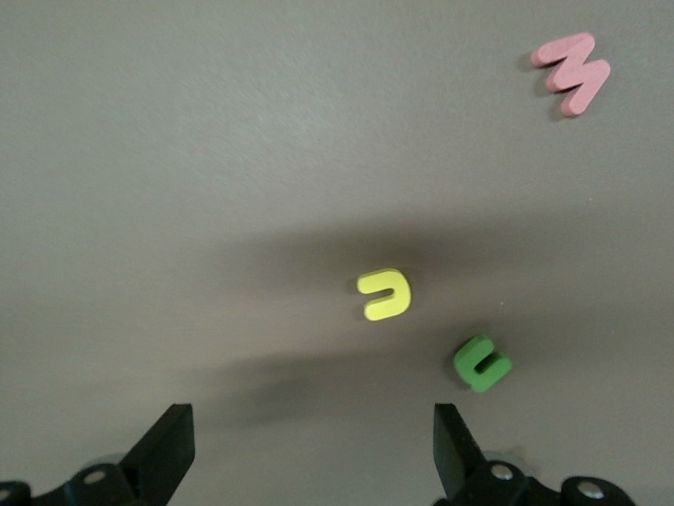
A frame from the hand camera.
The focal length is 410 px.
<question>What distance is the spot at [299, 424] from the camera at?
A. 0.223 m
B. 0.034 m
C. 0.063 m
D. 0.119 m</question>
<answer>A</answer>
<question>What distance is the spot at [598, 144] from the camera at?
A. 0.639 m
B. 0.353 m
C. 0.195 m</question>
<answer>C</answer>
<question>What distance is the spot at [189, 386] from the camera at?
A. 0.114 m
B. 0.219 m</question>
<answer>B</answer>
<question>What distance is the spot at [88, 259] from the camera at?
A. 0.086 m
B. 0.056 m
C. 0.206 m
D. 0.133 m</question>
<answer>C</answer>
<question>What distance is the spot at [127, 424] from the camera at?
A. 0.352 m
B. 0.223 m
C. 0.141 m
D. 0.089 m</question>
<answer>B</answer>
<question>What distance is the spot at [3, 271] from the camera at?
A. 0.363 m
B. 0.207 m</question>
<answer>B</answer>
